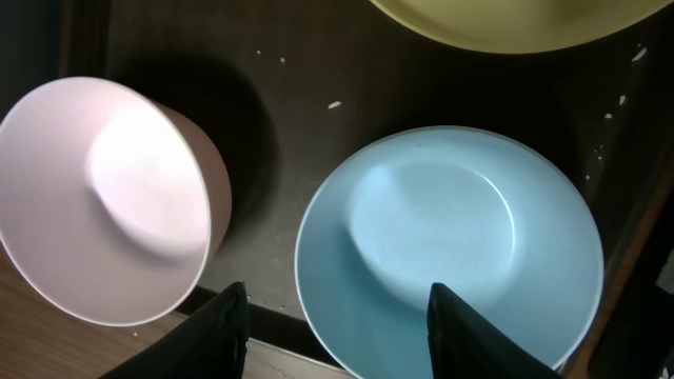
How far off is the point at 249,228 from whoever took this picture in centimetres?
19.9

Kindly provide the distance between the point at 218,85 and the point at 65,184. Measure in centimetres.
10.4

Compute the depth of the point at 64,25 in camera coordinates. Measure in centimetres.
19.2

